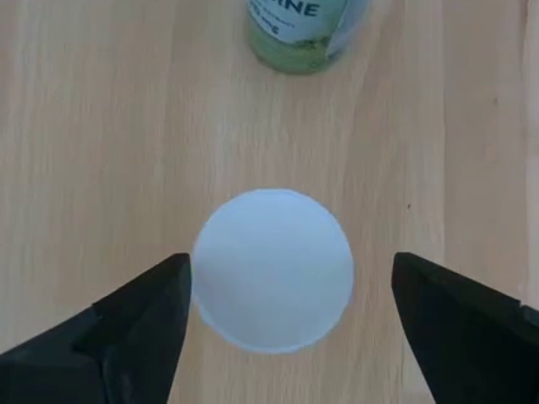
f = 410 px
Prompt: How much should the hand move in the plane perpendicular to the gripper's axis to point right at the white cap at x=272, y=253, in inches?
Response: left: 0.3 inches / up: 0.1 inches

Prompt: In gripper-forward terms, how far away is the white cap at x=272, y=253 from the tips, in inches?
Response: 0.4 inches

